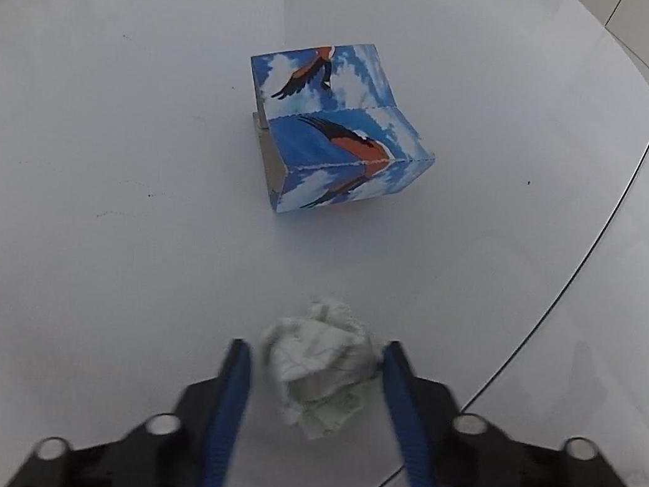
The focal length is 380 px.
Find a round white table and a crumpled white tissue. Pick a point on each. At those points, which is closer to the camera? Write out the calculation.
Round white table: at (71, 230), depth ≈ 14.4 cm
Crumpled white tissue: at (317, 362), depth ≈ 10.7 cm
Depths: 10.7 < 14.4
Closer: crumpled white tissue
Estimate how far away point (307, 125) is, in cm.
11.8
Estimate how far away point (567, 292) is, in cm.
14.3
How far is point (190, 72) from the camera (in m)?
0.180
